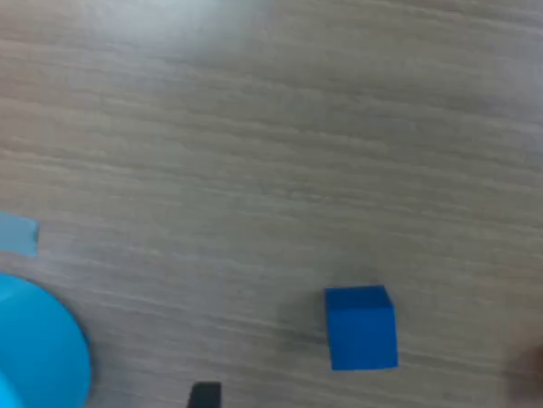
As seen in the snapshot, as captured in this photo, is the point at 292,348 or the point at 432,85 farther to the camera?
the point at 292,348

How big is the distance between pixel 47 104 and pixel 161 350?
0.115m

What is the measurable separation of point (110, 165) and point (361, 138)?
0.342ft

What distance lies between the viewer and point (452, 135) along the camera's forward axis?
228 mm

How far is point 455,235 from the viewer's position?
0.235 m

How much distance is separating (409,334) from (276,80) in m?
0.122

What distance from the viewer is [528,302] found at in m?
0.240

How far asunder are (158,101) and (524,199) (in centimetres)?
15.5

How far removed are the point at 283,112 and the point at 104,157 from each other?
3.01 inches

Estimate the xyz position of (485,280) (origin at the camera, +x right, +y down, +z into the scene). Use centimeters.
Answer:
(9.0, 3.2, 23.8)

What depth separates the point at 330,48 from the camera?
8.76 inches

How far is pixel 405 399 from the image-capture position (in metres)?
0.249

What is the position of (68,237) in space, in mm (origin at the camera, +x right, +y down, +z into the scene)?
(-86, 14, 238)

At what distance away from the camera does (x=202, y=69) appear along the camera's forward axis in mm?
225

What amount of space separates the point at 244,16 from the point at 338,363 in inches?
5.52

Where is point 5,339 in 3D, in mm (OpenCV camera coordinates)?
(-89, 45, 188)

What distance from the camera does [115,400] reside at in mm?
251

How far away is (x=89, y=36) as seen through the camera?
0.223 meters

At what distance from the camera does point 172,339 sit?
24.5cm
